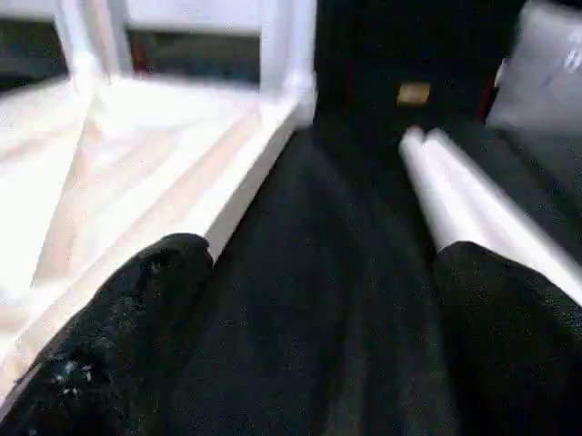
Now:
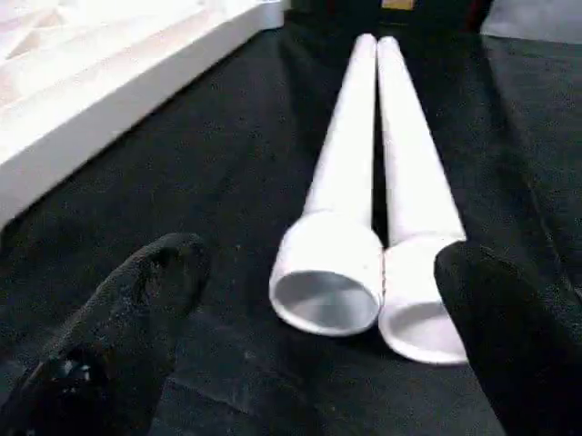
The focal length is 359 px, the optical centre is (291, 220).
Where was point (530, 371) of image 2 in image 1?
on the gripper
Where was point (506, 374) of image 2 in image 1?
on the gripper
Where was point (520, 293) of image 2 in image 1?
on the gripper
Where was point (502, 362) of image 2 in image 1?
on the gripper
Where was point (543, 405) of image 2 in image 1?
on the gripper
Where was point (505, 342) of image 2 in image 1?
on the gripper
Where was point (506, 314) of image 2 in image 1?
on the gripper
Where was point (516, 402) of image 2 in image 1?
on the gripper
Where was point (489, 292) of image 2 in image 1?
on the gripper
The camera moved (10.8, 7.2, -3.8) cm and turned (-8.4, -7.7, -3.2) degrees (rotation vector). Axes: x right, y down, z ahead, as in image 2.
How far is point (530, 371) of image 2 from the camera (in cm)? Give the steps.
In image 1: it moves with the camera, so can't triangulate
Estimated depth ≈ 6.2 cm
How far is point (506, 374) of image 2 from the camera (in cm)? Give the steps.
In image 1: it moves with the camera, so can't triangulate
Estimated depth ≈ 6.8 cm
